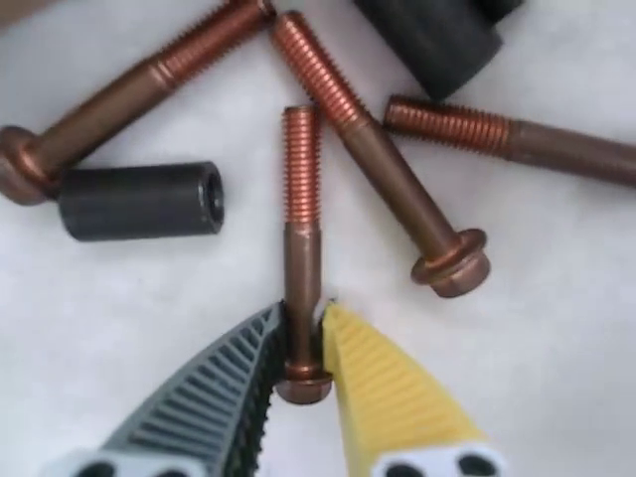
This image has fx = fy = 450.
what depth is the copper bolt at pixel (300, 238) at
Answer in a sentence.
The z-distance from the camera to the copper bolt at pixel (300, 238) is 0.112m.

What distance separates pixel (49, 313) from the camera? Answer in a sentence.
In camera coordinates, pixel (49, 313) has a depth of 0.131m.

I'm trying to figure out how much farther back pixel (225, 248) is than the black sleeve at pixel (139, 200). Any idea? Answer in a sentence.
The extra depth of pixel (225, 248) over the black sleeve at pixel (139, 200) is 0.021m.

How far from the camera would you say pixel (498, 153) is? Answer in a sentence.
Measured from the camera, pixel (498, 153) is 0.104m away.

